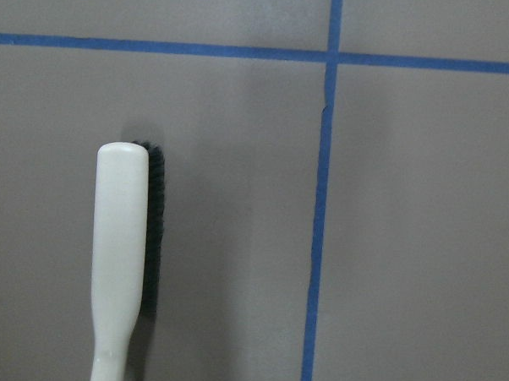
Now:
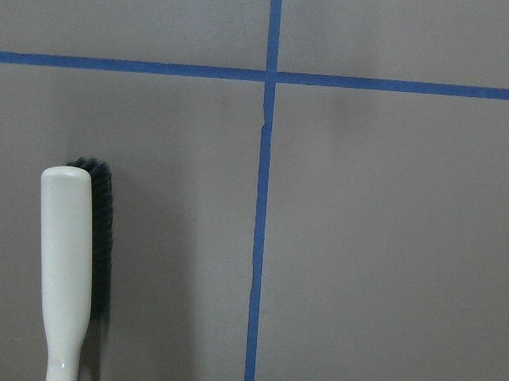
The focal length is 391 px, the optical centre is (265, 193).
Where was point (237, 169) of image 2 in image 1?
[295, 154]
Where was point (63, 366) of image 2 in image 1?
[111, 357]
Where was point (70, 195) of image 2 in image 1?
[126, 173]
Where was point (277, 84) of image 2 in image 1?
[339, 65]
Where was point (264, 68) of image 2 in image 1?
[325, 48]
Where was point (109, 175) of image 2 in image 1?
[163, 159]
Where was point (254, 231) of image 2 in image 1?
[313, 221]
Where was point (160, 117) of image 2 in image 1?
[216, 101]
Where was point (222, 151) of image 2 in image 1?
[280, 135]
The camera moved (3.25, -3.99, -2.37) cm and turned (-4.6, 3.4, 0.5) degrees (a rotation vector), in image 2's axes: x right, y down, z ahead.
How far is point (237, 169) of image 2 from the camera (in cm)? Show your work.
In image 1: (295, 154)
Lens distortion: small
With the camera's turn undone = (295, 154) rotated by (4.6, -3.4, -0.5) degrees = (271, 122)
Disparity in y = 122 - 169 = -47 px
Pixels from centre = 122 - 193 = -71 px
Depth = (focal length * move down - pixels from centre * move ahead) / disparity = (391 * (-3.99) - (-71) * (-2.37)) / (-47) = (-1560.09 - 168.27) / (-47) = -1728.36 / (-47) = 36.8 cm
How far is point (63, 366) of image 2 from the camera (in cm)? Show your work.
In image 1: (111, 357)
Lens distortion: small
With the camera's turn undone = (111, 357) rotated by (4.6, -3.4, -0.5) degrees = (90, 326)
Disparity in y = 326 - 366 = -40 px
Pixels from centre = 326 - 193 = 133 px
Depth = (focal length * move down - pixels from centre * move ahead) / disparity = (391 * (-3.99) - 133 * (-2.37)) / (-40) = (-1560.09 - (-315.21)) / (-40) = -1244.88 / (-40) = 31.1 cm
